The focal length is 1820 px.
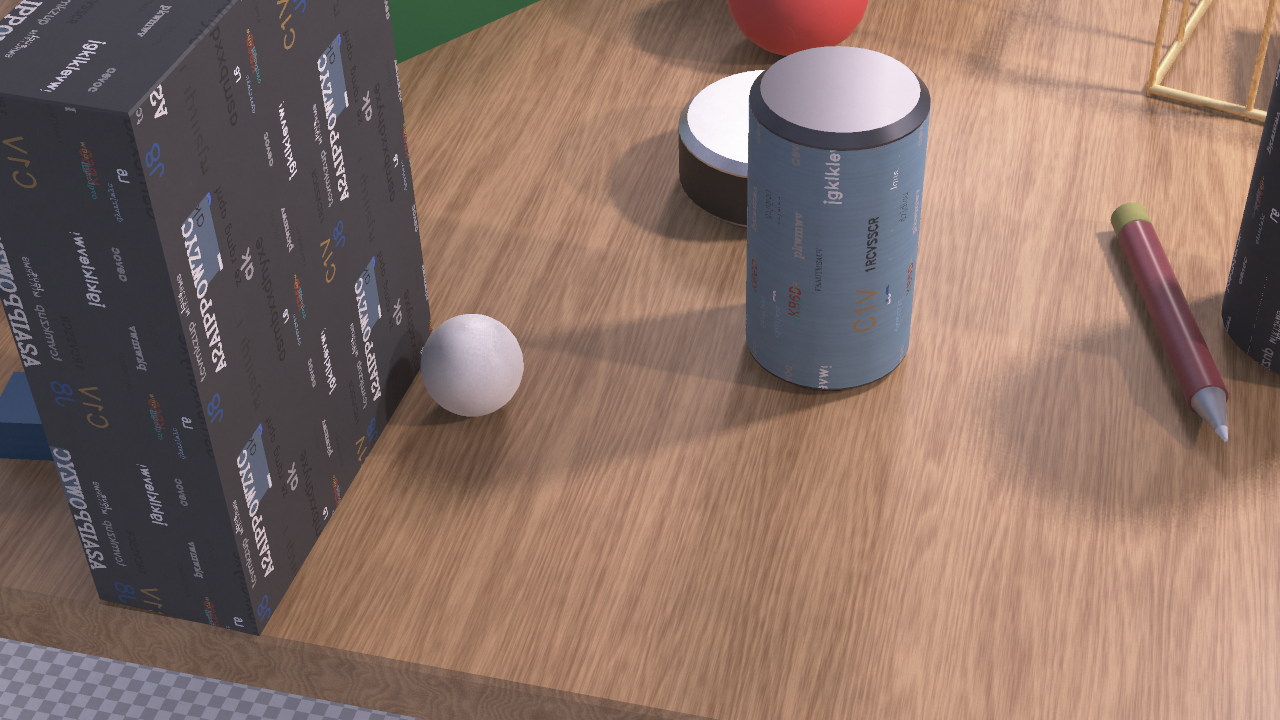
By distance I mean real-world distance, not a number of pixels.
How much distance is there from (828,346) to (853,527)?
2.97 inches

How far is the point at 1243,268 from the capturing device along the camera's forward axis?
0.709m

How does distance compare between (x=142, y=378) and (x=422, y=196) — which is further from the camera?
(x=422, y=196)

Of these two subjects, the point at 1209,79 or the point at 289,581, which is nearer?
the point at 289,581

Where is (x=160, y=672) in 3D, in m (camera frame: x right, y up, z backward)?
(-0.485, -0.316, -1.842)

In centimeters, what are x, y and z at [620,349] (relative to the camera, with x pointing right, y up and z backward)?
(-0.8, 0.4, -74.3)

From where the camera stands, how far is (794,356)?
2.322ft

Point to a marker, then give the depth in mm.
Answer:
[1172, 316], 726 mm

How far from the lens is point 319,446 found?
0.652 metres

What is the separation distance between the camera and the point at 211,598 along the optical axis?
2.050 feet

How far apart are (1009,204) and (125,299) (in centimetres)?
42.0

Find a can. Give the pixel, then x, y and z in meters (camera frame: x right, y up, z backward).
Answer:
(833, 215), at (0.070, 0.052, -0.659)

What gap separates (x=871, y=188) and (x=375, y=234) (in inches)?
7.13

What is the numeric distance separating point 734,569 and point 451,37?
1.281 feet

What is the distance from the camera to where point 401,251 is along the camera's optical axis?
0.694 metres

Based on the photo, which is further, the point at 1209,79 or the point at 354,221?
the point at 1209,79

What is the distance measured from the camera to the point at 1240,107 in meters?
0.853

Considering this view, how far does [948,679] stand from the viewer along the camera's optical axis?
0.609 meters

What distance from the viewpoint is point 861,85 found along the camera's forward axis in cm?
66.3
